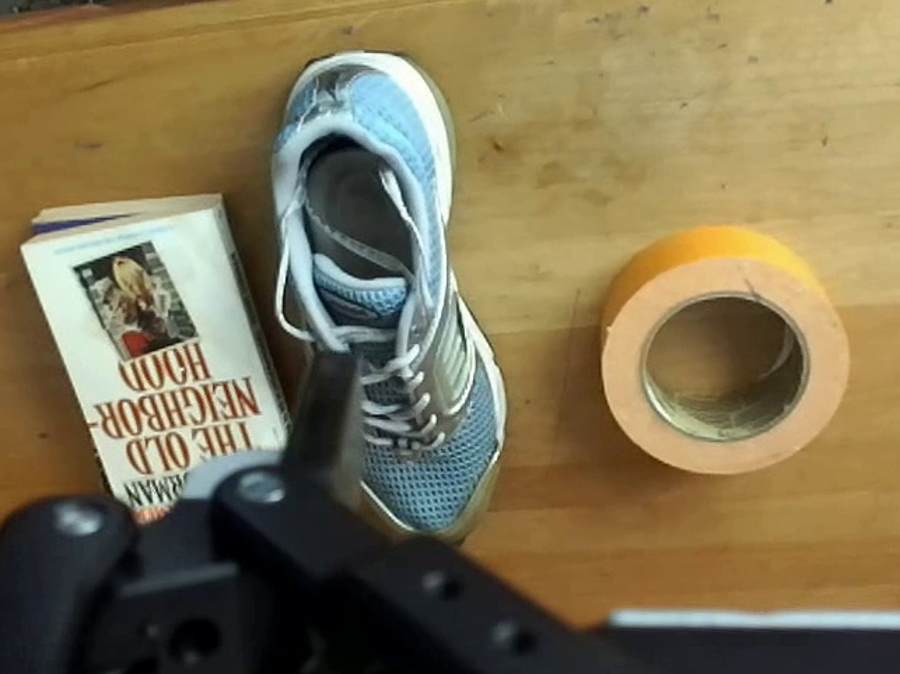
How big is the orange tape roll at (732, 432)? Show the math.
Physical size: about 12.4 cm
Opposite edges: (725, 227), (725, 473)
Size in the image = 473 - 227 = 246 px
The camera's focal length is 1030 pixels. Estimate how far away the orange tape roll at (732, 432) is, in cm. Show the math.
Distance = focal length * physical size / size in the image = 1030 * 12.4 / 246 = 51.9 cm
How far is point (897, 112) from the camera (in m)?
0.496
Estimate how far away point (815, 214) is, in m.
0.518
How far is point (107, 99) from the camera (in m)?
0.541
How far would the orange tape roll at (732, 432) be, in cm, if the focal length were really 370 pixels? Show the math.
Distance = focal length * physical size / size in the image = 370 * 12.4 / 246 = 18.7 cm
